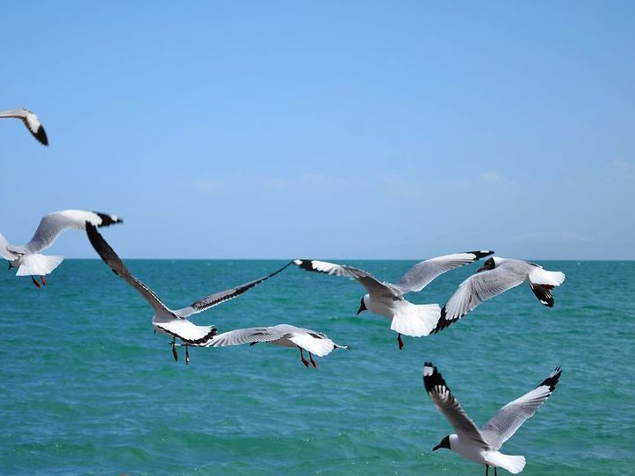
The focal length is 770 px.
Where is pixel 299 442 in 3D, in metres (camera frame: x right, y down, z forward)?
(-0.30, 3.32, 12.52)

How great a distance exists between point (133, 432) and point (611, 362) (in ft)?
41.2

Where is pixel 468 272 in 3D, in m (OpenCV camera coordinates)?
(15.24, 3.51, 78.09)

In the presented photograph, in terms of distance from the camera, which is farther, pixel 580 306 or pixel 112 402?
pixel 580 306

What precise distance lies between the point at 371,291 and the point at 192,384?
10.4 meters

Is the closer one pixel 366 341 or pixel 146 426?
pixel 146 426

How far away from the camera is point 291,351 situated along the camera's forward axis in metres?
20.8

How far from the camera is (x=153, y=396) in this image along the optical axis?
51.6ft

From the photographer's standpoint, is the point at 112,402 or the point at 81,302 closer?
the point at 112,402

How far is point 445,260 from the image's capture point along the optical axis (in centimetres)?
791

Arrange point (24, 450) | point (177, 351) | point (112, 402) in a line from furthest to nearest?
point (177, 351)
point (112, 402)
point (24, 450)

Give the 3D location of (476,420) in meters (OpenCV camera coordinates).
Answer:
(2.82, 3.23, 13.72)

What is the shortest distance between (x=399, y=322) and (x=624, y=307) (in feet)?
103

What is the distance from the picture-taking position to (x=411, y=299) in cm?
4269

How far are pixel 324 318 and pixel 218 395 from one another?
1390 centimetres

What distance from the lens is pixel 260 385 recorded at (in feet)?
54.1

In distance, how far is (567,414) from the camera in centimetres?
1422

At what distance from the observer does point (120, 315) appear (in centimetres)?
3023

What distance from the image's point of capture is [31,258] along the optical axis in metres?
7.05

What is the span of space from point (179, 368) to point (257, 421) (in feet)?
17.1

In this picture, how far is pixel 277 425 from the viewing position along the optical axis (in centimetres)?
1347

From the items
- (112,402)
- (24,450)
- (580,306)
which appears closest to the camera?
(24,450)

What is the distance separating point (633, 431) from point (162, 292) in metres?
39.0
